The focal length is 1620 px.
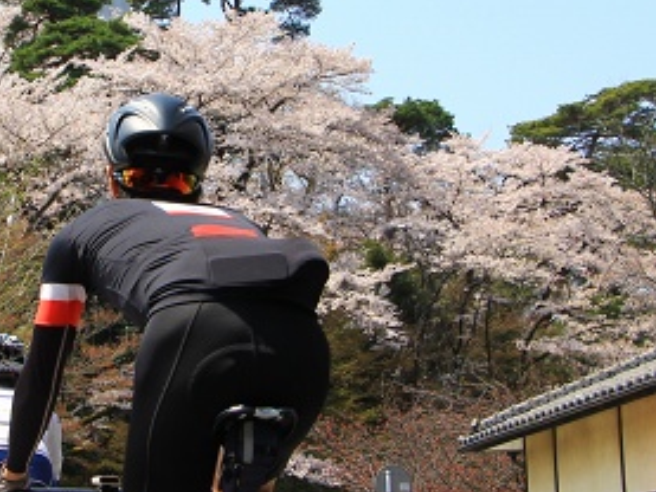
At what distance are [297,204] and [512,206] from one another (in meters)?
6.23

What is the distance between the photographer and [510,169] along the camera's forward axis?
40.5 m

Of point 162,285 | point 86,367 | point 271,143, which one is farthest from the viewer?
point 271,143

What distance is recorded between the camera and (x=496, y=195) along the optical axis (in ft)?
130

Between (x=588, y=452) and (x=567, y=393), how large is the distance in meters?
1.27

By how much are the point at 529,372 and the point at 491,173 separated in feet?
21.5

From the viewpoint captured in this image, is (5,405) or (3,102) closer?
(5,405)

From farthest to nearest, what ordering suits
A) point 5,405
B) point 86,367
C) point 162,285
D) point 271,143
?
1. point 271,143
2. point 86,367
3. point 5,405
4. point 162,285

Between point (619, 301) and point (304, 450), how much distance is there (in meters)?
9.15

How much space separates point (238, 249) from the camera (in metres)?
3.28

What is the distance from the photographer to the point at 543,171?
4047 cm

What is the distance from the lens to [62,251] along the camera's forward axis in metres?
3.64

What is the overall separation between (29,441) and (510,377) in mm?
33834

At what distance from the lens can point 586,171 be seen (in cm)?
4113

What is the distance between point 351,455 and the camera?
32.5 metres

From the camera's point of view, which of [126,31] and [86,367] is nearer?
[86,367]

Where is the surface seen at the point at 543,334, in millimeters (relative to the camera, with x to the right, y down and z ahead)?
(5127, 2118, 39860)

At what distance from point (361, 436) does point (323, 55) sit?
9.16 m

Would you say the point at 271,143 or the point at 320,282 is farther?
the point at 271,143

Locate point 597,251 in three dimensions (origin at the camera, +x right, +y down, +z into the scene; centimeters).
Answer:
(641, 13, 3981)

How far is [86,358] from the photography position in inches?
1106

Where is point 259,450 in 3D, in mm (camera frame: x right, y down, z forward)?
(-138, 409, 3265)

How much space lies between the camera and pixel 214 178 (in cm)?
3438
